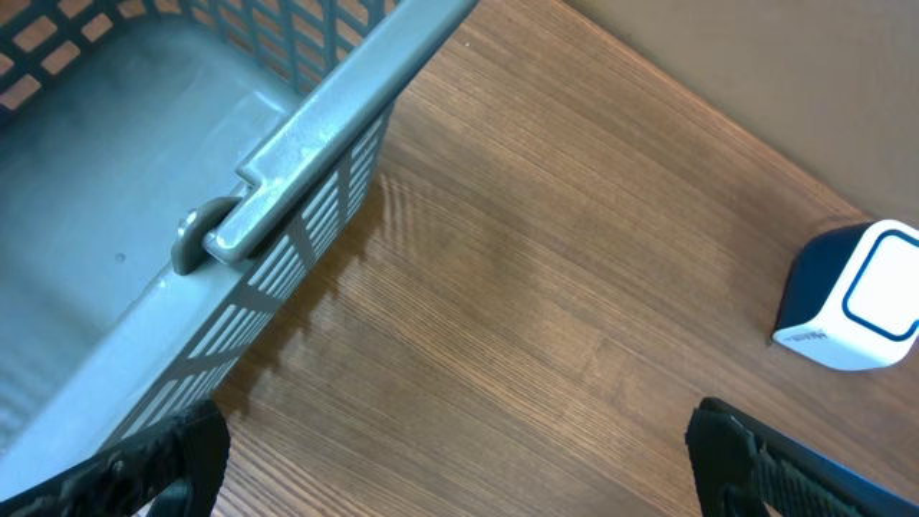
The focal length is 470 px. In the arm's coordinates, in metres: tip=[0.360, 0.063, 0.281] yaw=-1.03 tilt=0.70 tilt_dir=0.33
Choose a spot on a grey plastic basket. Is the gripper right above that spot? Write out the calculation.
Grey plastic basket: pixel (148, 112)
Spot straight below the gripper: (393, 382)
Error right in the picture ≈ -0.199 m
Error up in the picture ≈ 0.200 m
Picture right, in the arm's axes = (cos(yaw), sin(yaw)) = (cos(-1.03), sin(-1.03)) = (0.515, -0.857)
Picture up, in the arm's axes = (-sin(yaw), cos(yaw)) = (0.857, 0.515)
Move = error right * picture right + error up * picture up = -0.199 * (0.515, -0.857) + 0.200 * (0.857, 0.515) = (0.069, 0.274) m
New position = tip + move = (0.360, 0.063) + (0.069, 0.274) = (0.429, 0.337) m
Length of the move = sqrt(0.069^2 + 0.274^2) = 0.283 m
Lined up (within 0.02 m)? 0.283 >= 0.02, so no
